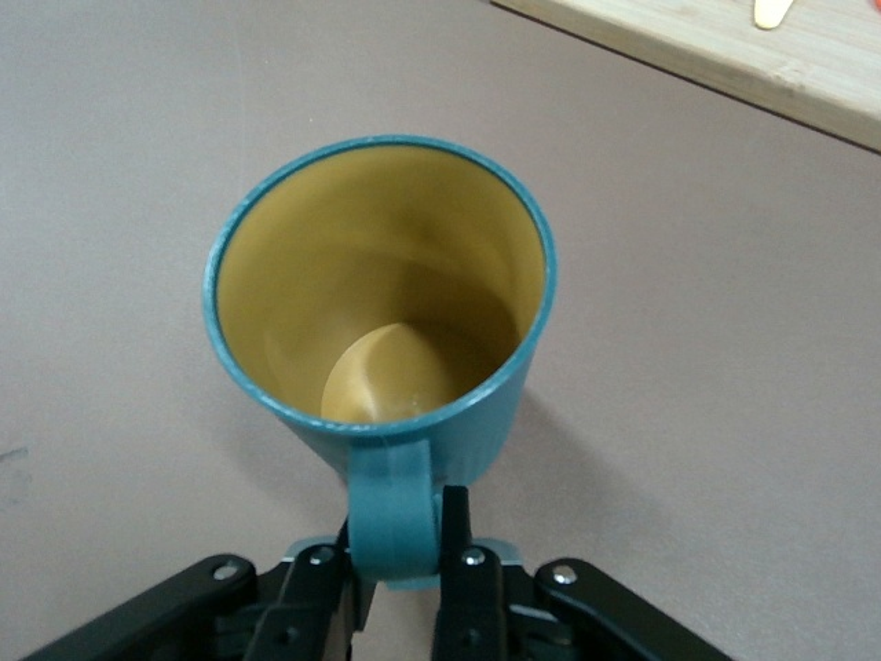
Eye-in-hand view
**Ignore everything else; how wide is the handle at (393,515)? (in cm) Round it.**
That'd be about 2 centimeters.

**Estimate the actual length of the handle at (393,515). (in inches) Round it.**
That's around 1 inch.

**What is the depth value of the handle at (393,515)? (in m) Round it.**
Estimated at 0.11 meters.

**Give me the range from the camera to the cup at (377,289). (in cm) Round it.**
19 centimeters, roughly.

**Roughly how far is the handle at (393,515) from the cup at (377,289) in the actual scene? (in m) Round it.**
Straight line: 0.10 meters.

